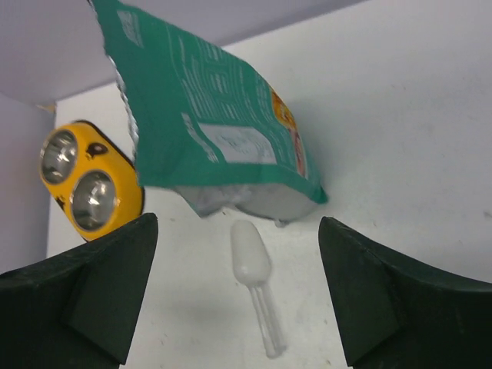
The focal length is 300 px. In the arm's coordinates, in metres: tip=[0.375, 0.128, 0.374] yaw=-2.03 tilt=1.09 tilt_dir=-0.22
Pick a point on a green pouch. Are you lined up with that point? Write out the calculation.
Green pouch: pixel (219, 142)
Spot straight below the gripper: (335, 232)
Offset right in the image ≈ -0.058 m
Offset up in the image ≈ 0.073 m
Image right, in the arm's axes = (cos(yaw), sin(yaw)) = (cos(-2.03), sin(-2.03)) = (-0.443, -0.896)
Image up, in the arm's axes = (-sin(yaw), cos(yaw)) = (0.896, -0.443)
Move = offset right × image right + offset up × image up = -0.058 × (-0.443, -0.896) + 0.073 × (0.896, -0.443) = (0.091, 0.020) m
Target = tip + move = (0.375, 0.128) + (0.091, 0.020) = (0.466, 0.148) m
Distance to move = √(0.091² + 0.020²) = 0.093 m
Lined up (within 0.02 m)? 0.093 ≥ 0.02, so no
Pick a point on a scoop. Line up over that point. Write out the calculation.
Scoop: pixel (251, 265)
Spot straight below the gripper: (335, 232)
Offset right in the image ≈ -0.138 m
Offset up in the image ≈ -0.056 m
Image right, in the arm's axes = (cos(yaw), sin(yaw)) = (cos(-2.03), sin(-2.03)) = (-0.443, -0.896)
Image up, in the arm's axes = (-sin(yaw), cos(yaw)) = (0.896, -0.443)
Move = offset right × image right + offset up × image up = -0.138 × (-0.443, -0.896) + (-0.056) × (0.896, -0.443) = (0.011, 0.148) m
Target = tip + move = (0.375, 0.128) + (0.011, 0.148) = (0.386, 0.276) m
Distance to move = √(0.011² + 0.148²) = 0.148 m
Lined up before moving (within 0.02 m)? 0.148 ≥ 0.02, so no
